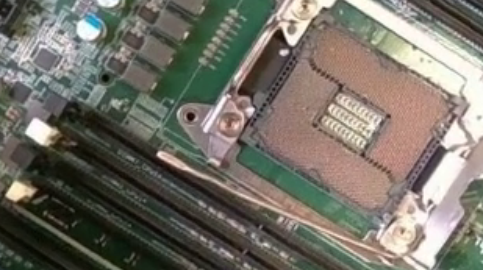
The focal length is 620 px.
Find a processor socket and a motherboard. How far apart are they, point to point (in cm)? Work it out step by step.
Processor socket: pixel (349, 119), depth ≈ 21.1 cm
Motherboard: pixel (141, 119), depth ≈ 21.5 cm
Difference across the image ≈ 7.1 cm
Depth difference = 21.5 − 21.1 = 0.4 cm
Distance = √(difference across the image² + depth difference²) = √(7.1² + 0.4²) = 7.1 cm
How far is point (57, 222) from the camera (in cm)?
20.6
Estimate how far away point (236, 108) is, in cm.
20.7
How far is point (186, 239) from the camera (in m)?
0.214
